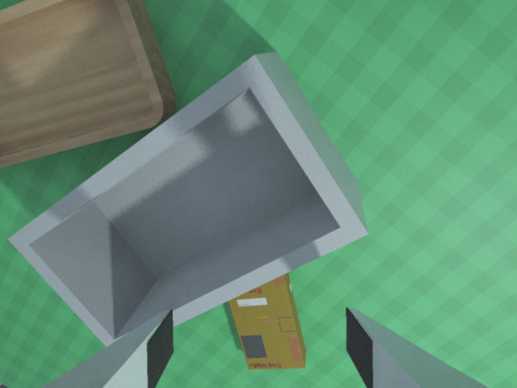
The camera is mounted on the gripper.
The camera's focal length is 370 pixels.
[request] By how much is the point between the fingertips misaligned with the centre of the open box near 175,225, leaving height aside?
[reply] 5 cm
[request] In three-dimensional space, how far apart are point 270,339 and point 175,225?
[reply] 10 cm
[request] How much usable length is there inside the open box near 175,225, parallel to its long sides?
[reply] 14 cm
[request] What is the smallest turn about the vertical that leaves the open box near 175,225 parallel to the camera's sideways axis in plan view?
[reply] 35 deg
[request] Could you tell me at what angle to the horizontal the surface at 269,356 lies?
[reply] 0 deg
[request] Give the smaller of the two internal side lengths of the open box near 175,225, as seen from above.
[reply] 7 cm
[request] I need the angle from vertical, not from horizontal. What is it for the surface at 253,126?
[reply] 90 deg
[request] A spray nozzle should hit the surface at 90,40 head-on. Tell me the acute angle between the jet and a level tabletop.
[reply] 90 deg
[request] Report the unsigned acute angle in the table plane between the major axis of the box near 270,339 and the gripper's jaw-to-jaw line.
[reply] 78 deg
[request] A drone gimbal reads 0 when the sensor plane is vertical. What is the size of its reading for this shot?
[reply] 66 deg
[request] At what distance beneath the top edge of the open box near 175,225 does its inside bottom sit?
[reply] 6 cm
